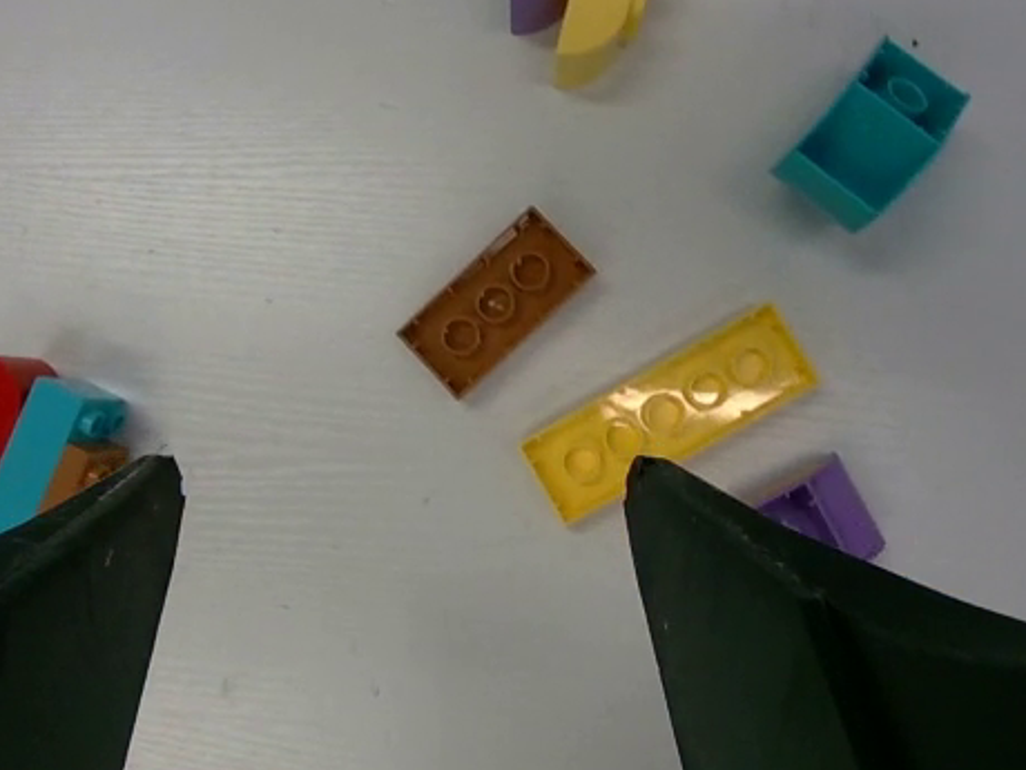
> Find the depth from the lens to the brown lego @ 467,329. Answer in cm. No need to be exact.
Approx. 30 cm.
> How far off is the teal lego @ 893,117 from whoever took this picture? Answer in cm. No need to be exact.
Approx. 24 cm.
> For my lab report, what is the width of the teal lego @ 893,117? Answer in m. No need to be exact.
Approx. 0.03 m.
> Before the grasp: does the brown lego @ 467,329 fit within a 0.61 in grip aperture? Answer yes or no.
No.
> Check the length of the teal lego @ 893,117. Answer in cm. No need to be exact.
Approx. 5 cm.
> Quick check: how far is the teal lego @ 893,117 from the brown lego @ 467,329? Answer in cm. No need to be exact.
Approx. 14 cm.
